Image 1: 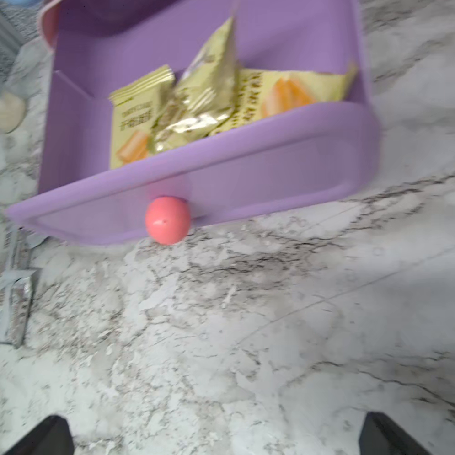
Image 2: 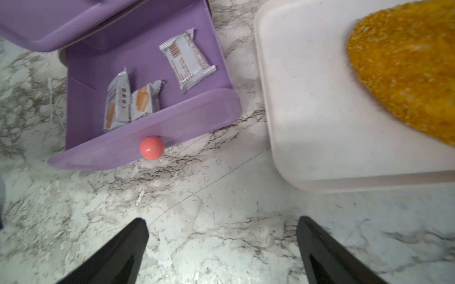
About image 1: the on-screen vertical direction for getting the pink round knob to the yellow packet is up
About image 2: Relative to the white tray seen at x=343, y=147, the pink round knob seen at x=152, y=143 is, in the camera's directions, 0.187 m left, 0.003 m up and 0.003 m forward.
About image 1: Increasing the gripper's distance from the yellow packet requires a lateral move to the right.
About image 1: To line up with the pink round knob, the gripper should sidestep left.
